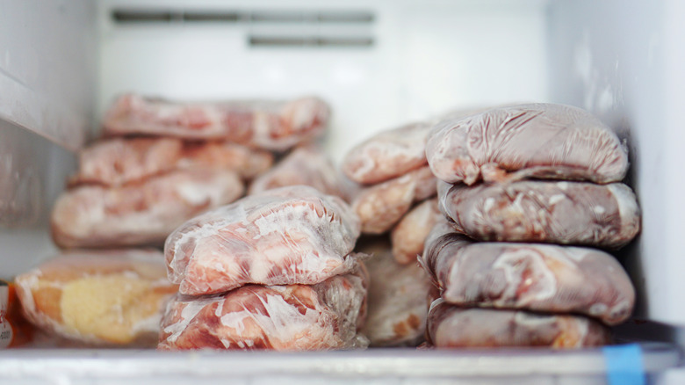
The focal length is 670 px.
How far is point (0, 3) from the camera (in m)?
0.534
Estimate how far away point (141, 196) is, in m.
0.651
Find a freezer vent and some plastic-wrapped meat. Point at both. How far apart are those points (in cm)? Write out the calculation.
Freezer vent: pixel (270, 25), depth: about 73.0 cm
Plastic-wrapped meat: pixel (221, 120), depth: about 67.0 cm
Gap across the image: about 11.8 cm
Depth gap = 73.0 - 67.0 = 6.0 cm
Distance = sqrt(gap across the image^2 + depth gap^2) = sqrt(11.8^2 + 6.0^2) = 13.2 cm
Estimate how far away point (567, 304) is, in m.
0.435
